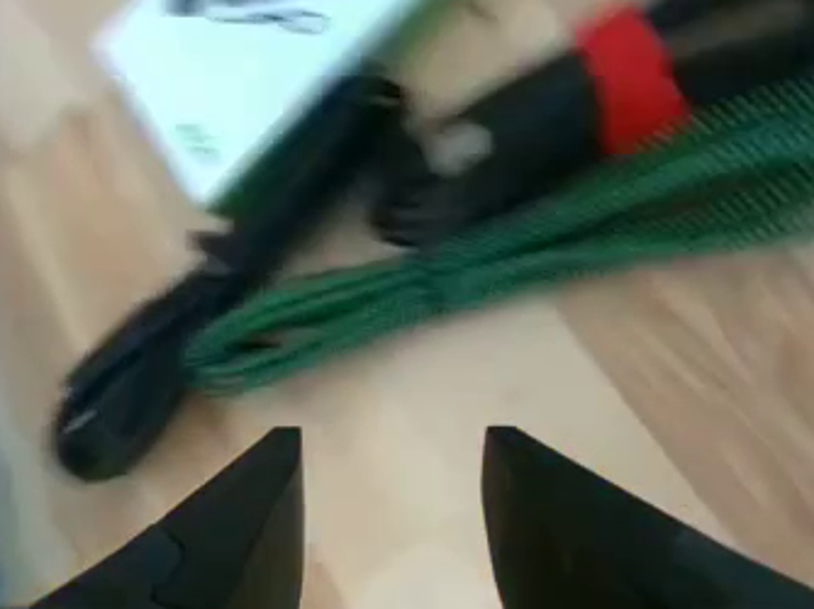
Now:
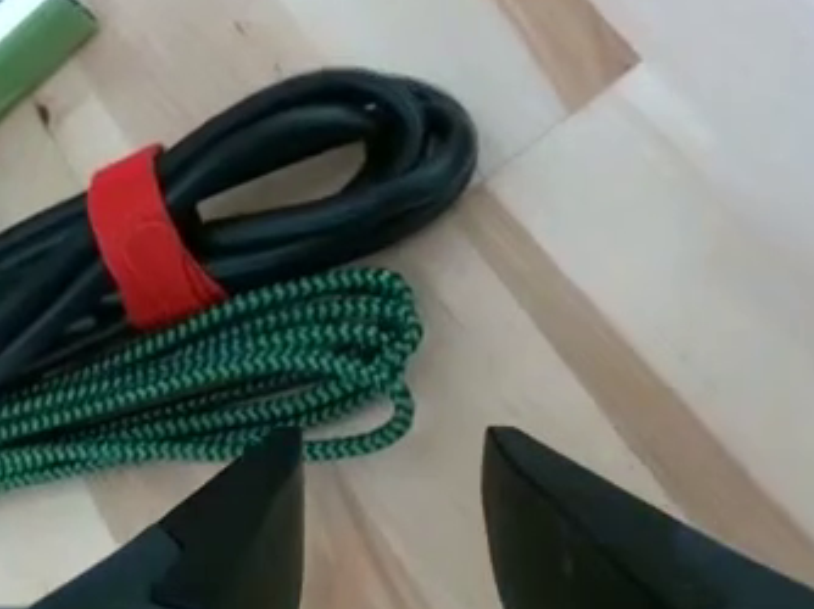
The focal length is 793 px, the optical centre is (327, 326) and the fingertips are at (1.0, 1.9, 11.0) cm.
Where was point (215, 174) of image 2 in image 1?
[686, 12]
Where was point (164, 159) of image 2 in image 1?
[644, 3]
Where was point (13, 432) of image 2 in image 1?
[508, 243]
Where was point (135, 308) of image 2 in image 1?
[620, 129]
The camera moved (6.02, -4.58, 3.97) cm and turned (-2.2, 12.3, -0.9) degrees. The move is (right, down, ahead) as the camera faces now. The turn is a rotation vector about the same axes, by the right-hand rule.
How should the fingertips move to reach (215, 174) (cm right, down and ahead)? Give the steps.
Match in image 1: (686, 12)
Lens distortion: small
Without the rotation = (686, 12) rotated by (2.2, -12.3, 0.9) degrees = (505, 4)
Disparity in x = 505 − 215 = 290 px
Pixels from centre = 505 − 327 = 178 px
Depth = (focal length × move right − pixels from centre × move ahead) ÷ disparity = (793 × 6.02 − 178 × 3.97) ÷ 290 = (4773.86 − 706.66) ÷ 290 = 4067.2 ÷ 290 = 14.0 cm
Right of the camera = (x − centre x) × depth ÷ focal length = (215 − 327) × 14.0 ÷ 793 = -2.0 cm
Down from the camera = (y − centre y) × depth ÷ focal length = (174 − 326) × 14.0 ÷ 793 = -2.7 cm
From the fingertips = (right, down, depth) − fingertips = (-2.0, -2.7, 14.0) − (1.0, 1.9, 11.0) = (-3.0, -4.6, 3.0) cm
Would the fingertips close on that exact spot? no
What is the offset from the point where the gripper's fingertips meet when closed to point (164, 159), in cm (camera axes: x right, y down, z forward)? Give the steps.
Match in image 1: (644, 3)
Lens distortion: small
Without the rotation = (644, 3) rotated by (2.2, -12.3, 0.9) degrees = (468, -9)
Disparity in x = 468 − 164 = 304 px
Pixels from centre = 468 − 327 = 141 px
Depth = (focal length × move right − pixels from centre × move ahead) ÷ disparity = (793 × 6.02 − 141 × 3.97) ÷ 304 = (4773.86 − 559.77) ÷ 304 = 4214.09 ÷ 304 = 13.9 cm
Right of the camera = (x − centre x) × depth ÷ focal length = (164 − 327) × 13.9 ÷ 793 = -2.9 cm
Down from the camera = (y − centre y) × depth ÷ focal length = (159 − 326) × 13.9 ÷ 793 = -2.9 cm
From the fingertips = (right, down, depth) − fingertips = (-2.9, -2.9, 13.9) − (1.0, 1.9, 11.0) = (-3.9, -4.8, 2.9) cm
Would the fingertips close on that exact spot? no
